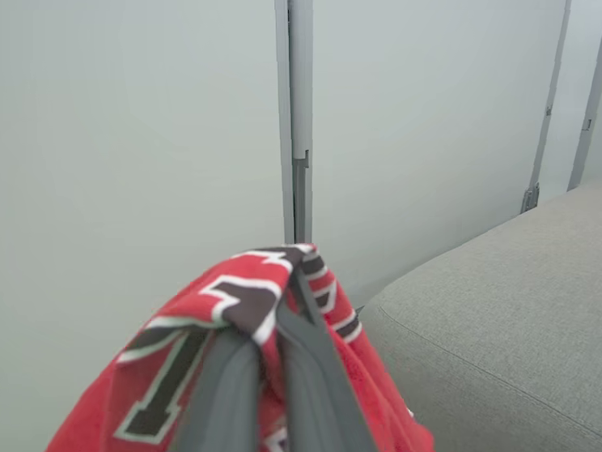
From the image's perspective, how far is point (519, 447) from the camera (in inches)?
15.52

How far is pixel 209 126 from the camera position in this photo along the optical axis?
1.995ft

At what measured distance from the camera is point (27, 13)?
0.42 metres

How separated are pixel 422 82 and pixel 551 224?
41.1cm

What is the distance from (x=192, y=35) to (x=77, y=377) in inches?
20.80

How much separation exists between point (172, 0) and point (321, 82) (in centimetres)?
29.5

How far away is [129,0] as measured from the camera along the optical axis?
491 mm

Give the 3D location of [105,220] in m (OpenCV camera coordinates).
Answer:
(-0.273, -0.008, 0.541)

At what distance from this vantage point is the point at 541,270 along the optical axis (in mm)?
574

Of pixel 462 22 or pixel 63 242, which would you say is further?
pixel 462 22

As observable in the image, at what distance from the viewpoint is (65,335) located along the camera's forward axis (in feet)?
1.78

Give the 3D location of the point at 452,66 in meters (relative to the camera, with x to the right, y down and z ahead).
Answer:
(0.366, -0.384, 0.979)

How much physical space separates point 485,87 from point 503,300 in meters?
0.79

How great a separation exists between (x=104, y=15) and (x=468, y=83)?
883 mm

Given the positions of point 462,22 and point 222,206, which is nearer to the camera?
point 222,206

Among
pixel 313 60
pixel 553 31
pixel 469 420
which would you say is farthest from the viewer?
pixel 553 31

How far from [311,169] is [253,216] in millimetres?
153

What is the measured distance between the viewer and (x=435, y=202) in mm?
1106

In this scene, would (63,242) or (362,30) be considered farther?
(362,30)

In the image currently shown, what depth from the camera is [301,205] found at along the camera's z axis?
2.575ft

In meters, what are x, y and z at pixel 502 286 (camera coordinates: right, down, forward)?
(0.275, 0.082, 0.548)

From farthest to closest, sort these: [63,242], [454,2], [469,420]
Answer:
[454,2]
[63,242]
[469,420]

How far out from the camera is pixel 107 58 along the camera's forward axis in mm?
491
